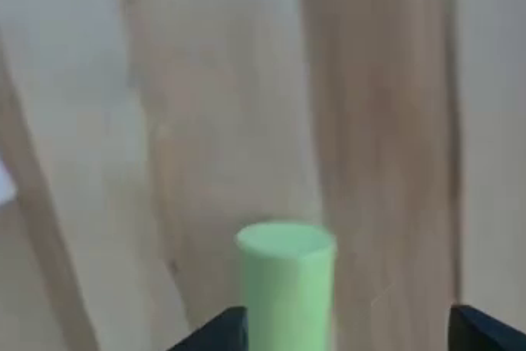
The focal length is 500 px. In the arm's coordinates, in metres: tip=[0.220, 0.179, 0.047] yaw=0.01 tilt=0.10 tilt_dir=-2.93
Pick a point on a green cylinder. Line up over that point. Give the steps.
Green cylinder: pixel (286, 247)
Spot straight below the gripper: (354, 236)
Error right in the picture ≈ -0.020 m
Error up in the picture ≈ 0.002 m
Picture right, in the arm's axes = (cos(yaw), sin(yaw)) = (cos(0.01), sin(0.01)) = (1.000, 0.010)
Picture up, in the arm's axes = (-sin(yaw), cos(yaw)) = (-0.010, 1.000)
Move = error right × picture right + error up × picture up = -0.020 × (1.000, 0.010) + 0.002 × (-0.010, 1.000) = (-0.020, 0.002) m
Target = tip + move = (0.220, 0.179) + (-0.020, 0.002) = (0.200, 0.181) m
Length of the move = √((-0.020)² + 0.002²) = 0.02010 m
Lined up before the move (within 0.02 m)? 0.02010 ≥ 0.02, so no
